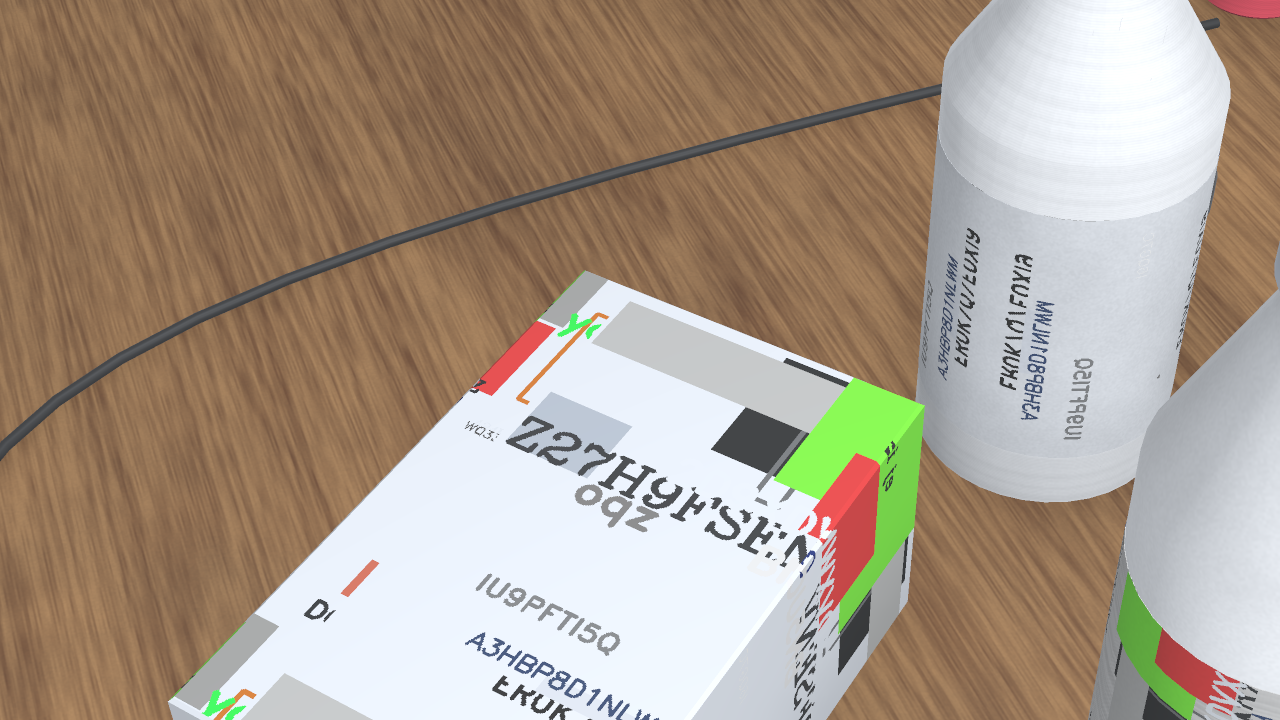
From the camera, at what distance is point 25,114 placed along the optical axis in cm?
61.0

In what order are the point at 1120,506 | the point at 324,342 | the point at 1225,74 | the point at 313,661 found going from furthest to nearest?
1. the point at 324,342
2. the point at 1120,506
3. the point at 1225,74
4. the point at 313,661

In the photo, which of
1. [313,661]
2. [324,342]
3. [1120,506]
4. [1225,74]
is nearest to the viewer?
[313,661]

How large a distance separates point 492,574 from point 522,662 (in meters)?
0.022

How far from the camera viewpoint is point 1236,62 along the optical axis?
2.001 feet

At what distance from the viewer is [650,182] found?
57.8 cm

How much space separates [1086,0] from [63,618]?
10.24 inches

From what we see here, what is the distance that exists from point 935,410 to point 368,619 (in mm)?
163

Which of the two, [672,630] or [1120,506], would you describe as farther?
[1120,506]

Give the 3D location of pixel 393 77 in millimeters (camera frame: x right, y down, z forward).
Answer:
(-73, -83, 618)

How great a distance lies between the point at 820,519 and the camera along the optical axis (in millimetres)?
401

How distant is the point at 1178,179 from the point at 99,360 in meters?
0.272

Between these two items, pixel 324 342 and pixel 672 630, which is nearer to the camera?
pixel 672 630

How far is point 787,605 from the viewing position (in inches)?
15.47

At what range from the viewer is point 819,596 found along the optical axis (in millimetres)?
408

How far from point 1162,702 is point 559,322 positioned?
162 mm

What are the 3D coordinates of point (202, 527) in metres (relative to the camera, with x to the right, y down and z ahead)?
(-0.103, 0.039, 0.490)

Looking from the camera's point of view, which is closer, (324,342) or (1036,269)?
(1036,269)

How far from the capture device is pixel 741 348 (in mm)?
437

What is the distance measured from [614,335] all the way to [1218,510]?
0.539 ft

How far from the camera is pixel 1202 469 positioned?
30.9 centimetres

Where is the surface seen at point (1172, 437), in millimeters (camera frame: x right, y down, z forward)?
(81, 12, 317)

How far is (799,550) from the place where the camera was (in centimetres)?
39.6
